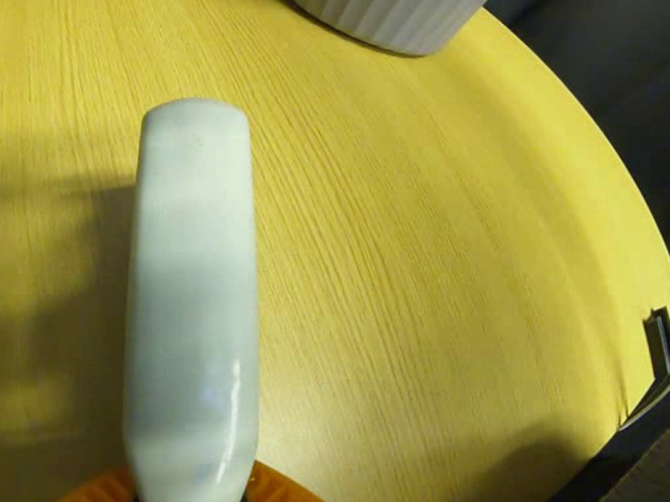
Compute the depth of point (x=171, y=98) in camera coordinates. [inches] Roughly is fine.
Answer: 9 inches
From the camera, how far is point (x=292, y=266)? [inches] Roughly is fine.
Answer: 8 inches
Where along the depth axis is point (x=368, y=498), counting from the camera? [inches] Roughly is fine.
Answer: 7 inches
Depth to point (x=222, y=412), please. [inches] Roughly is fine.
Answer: 3 inches
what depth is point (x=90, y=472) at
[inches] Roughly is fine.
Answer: 5 inches
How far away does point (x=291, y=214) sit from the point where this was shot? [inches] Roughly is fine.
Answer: 9 inches
